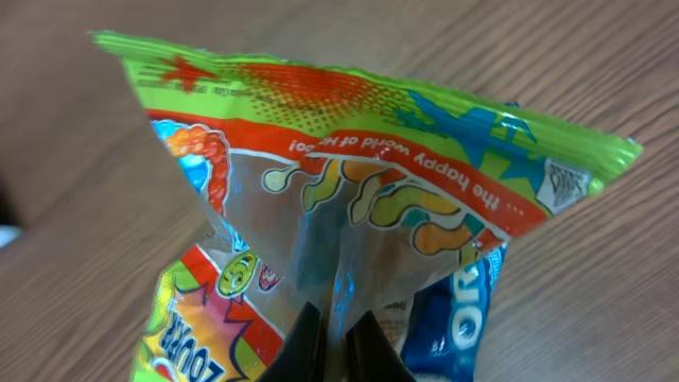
the depth at the spot at pixel (390, 73)? Don't use digits.

Two hundred sixty-one millimetres

Is it more than 130 millimetres from the camera to the spot at pixel (363, 21)? True or false?

True

So how far away from us is the spot at pixel (599, 297) in this picture? Don't use digits.

Two hundred forty-four millimetres

